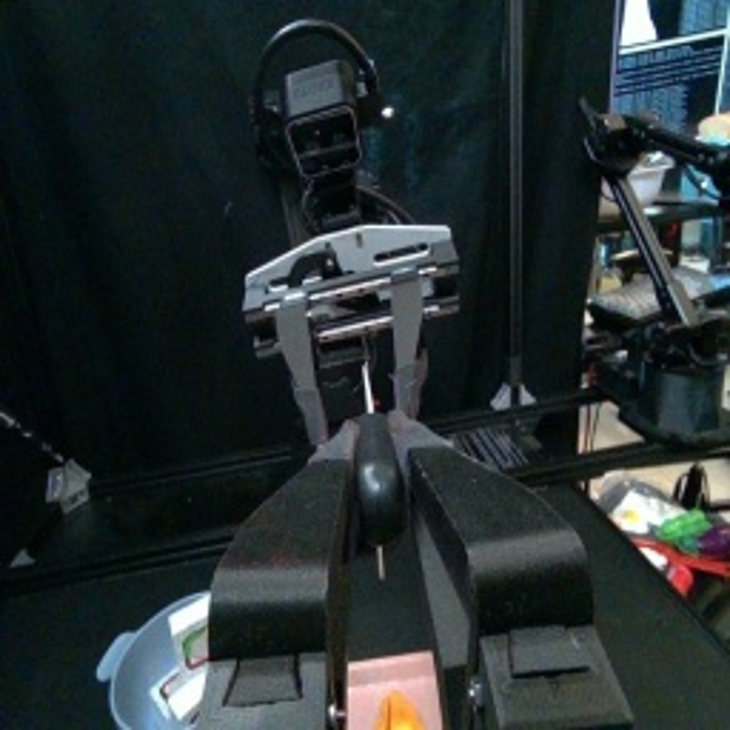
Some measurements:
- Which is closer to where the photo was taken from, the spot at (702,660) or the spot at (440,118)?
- From the camera's viewpoint, the closer of the spot at (702,660) and the spot at (440,118) is the spot at (702,660).
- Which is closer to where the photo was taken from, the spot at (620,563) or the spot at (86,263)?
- From the camera's viewpoint, the closer of the spot at (620,563) and the spot at (86,263) is the spot at (620,563).
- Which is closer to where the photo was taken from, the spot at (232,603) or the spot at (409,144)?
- From the camera's viewpoint, the closer of the spot at (232,603) and the spot at (409,144) is the spot at (232,603).
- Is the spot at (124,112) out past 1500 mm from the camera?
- no
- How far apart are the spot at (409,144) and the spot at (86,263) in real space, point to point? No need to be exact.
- The distance from the spot at (409,144) to the spot at (86,263) is 522 mm.
